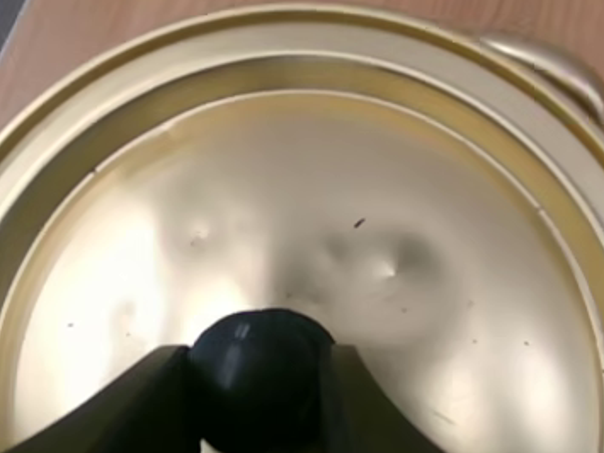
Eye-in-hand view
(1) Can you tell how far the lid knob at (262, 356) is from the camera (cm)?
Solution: 11.5 centimetres
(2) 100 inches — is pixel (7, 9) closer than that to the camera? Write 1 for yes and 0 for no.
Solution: 1
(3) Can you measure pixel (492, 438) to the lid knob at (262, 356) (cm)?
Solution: 5.0 centimetres
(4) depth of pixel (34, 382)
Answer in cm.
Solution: 14.7 centimetres
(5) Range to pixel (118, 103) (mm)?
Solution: 147 millimetres
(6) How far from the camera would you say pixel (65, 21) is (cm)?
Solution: 29.9 centimetres
